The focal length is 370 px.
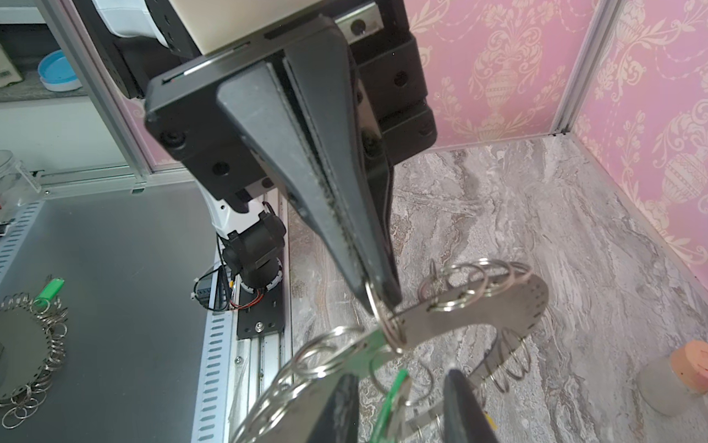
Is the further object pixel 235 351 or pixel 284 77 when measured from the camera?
pixel 235 351

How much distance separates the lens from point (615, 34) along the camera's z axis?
71.8 centimetres

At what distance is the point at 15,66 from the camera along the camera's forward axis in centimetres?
79.1

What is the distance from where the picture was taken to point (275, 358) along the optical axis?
597 mm

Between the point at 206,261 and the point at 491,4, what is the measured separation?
0.717 metres

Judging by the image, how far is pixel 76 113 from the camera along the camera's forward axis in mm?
797

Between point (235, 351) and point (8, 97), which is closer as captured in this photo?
point (235, 351)

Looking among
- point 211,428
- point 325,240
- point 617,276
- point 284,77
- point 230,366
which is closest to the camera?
point 325,240

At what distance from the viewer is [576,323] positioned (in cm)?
59.2

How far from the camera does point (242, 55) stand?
129mm

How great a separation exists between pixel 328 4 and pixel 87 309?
0.698 meters

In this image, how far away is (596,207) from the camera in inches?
28.88

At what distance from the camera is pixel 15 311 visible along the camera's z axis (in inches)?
25.91

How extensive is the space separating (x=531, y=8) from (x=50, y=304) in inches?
39.37

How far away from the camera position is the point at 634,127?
2.356 ft

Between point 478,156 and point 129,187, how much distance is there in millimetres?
764

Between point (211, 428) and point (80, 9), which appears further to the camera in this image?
point (211, 428)

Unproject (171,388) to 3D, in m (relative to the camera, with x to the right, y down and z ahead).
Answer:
(-0.250, 0.215, 0.584)

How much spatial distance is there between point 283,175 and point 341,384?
0.178 feet

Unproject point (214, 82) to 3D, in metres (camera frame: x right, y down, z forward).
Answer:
(-0.045, -0.043, 0.124)

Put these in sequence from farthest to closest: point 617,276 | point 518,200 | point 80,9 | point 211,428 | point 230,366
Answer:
point 518,200, point 617,276, point 230,366, point 211,428, point 80,9

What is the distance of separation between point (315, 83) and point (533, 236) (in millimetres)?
694

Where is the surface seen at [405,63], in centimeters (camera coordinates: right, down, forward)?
(2.1, -6.1, 14.5)
